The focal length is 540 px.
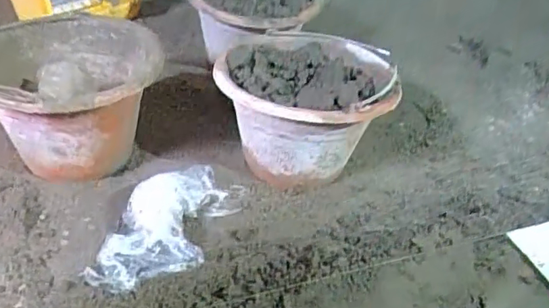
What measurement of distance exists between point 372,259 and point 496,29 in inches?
28.65

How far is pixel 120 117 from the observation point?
0.676m

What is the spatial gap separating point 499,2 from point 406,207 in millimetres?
627

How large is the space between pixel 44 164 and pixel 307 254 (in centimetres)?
37.6

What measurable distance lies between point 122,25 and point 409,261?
0.523 metres

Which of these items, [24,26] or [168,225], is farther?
[24,26]

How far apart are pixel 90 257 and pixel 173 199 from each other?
12.5 centimetres

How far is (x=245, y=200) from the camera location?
76.7cm

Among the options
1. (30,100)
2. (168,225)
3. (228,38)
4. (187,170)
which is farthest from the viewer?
(228,38)

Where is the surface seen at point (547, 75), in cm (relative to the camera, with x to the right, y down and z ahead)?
(53.8, -15.5, 106.8)

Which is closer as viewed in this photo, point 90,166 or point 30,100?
point 30,100

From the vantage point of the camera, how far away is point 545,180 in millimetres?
858

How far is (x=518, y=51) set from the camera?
1111 mm

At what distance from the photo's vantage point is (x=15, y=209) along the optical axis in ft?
2.315

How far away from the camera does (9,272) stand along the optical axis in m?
0.643

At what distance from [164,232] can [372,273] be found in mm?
263

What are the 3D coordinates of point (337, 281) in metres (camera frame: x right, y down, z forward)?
(0.076, 0.153, 0.648)

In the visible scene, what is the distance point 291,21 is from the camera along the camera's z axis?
901 mm

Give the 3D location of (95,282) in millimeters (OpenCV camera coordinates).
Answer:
(-213, 153, 644)

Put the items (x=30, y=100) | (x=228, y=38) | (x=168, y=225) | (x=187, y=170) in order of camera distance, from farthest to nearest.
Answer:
(x=228, y=38)
(x=187, y=170)
(x=168, y=225)
(x=30, y=100)

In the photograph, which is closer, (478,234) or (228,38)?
(478,234)

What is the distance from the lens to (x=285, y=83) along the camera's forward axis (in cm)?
78.1

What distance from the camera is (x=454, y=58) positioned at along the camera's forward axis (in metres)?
1.219
